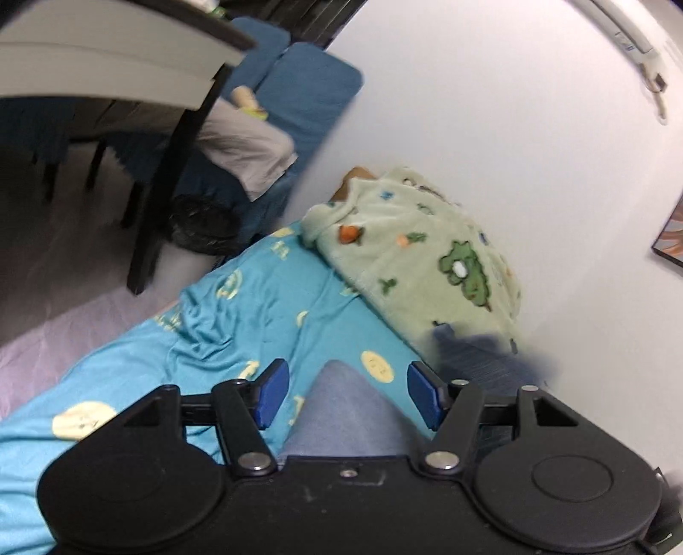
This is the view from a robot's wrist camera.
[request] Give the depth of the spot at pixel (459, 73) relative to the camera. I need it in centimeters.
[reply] Roughly 95.1 cm.
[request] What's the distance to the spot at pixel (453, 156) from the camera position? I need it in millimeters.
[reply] Roughly 1085 mm from the viewpoint.
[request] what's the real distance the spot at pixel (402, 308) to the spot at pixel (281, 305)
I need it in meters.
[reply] Looks like 0.265 m.
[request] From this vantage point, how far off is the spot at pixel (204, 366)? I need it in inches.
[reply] 12.4 in.
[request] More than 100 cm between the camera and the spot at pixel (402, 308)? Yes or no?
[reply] no
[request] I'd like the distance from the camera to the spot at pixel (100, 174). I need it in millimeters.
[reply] 1002 mm or so.
